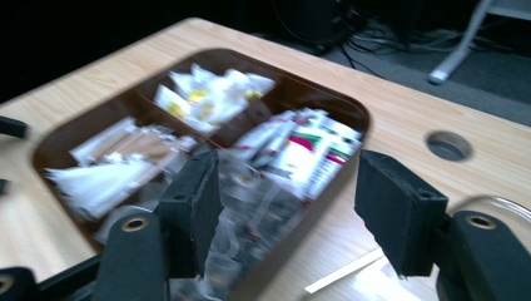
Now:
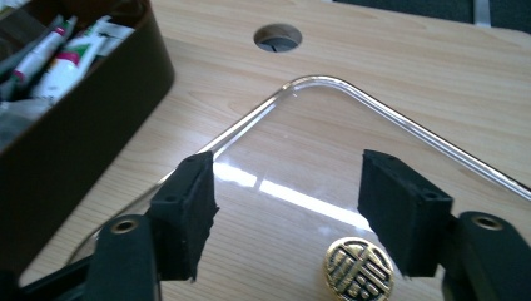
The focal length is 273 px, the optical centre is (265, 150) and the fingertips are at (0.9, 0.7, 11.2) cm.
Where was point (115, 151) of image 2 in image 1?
[315, 219]
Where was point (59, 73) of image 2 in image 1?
[296, 154]
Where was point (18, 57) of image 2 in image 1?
[266, 136]
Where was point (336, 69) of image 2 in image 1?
[514, 192]
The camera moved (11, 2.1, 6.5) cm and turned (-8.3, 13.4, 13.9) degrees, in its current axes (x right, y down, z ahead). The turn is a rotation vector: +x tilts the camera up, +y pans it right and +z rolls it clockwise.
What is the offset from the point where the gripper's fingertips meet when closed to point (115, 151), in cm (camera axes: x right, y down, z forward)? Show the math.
Match in image 1: (315, 219)
Lens distortion: small
With the camera's turn undone = (315, 219) rotated by (8.3, -13.4, -13.9) degrees = (260, 172)
Disparity in x = 260 - 115 = 145 px
Pixels from centre = 260 - 265 = -5 px
Depth = (focal length · move right - pixels from centre · move ahead) / disparity = (273 · 11 - (-5) · 6.5) / 145 = (3003 - (-32.5)) / 145 = 3035.5 / 145 = 20.9 cm
Right of the camera = (x - centre x) · depth / focal length = (115 - 265) · 20.9 / 273 = -11.5 cm
Down from the camera = (y - centre y) · depth / focal length = (151 - 150) · 20.9 / 273 = 0.1 cm
From the fingertips = (right, down, depth) - fingertips = (-11.5, 0.1, 20.9) - (0.9, 0.7, 11.2) = (-12.4, -0.6, 9.7) cm
If I closed now, would that point be between the fingertips? no
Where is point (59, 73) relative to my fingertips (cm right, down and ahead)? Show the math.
Match in image 1: (296, 154)
Lens distortion: small
With the camera's turn undone = (296, 154) rotated by (8.3, -13.4, -13.9) degrees = (228, 115)
Disparity in x = 228 - 59 = 169 px
Pixels from centre = 228 - 265 = -37 px
Depth = (focal length · move right - pixels from centre · move ahead) / disparity = (273 · 11 - (-37) · 6.5) / 169 = (3003 - (-240.5)) / 169 = 3243.5 / 169 = 19.2 cm
Right of the camera = (x - centre x) · depth / focal length = (59 - 265) · 19.2 / 273 = -14.5 cm
Down from the camera = (y - centre y) · depth / focal length = (73 - 150) · 19.2 / 273 = -5.4 cm
From the fingertips = (right, down, depth) - fingertips = (-14.5, -5.4, 19.2) - (0.9, 0.7, 11.2) = (-15.4, -6.1, 8.0) cm
If I closed now, would that point be between the fingertips? no
